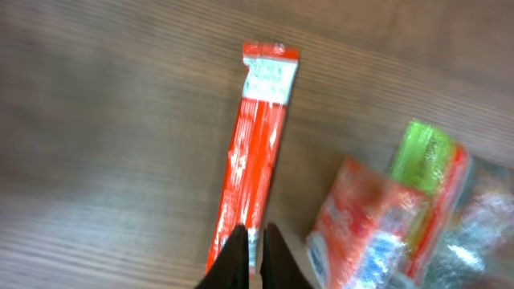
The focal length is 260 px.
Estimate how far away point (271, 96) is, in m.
0.154
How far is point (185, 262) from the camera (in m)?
0.182
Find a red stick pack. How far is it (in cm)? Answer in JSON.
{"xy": [270, 60], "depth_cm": 15.0}
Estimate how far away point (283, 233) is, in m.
0.183
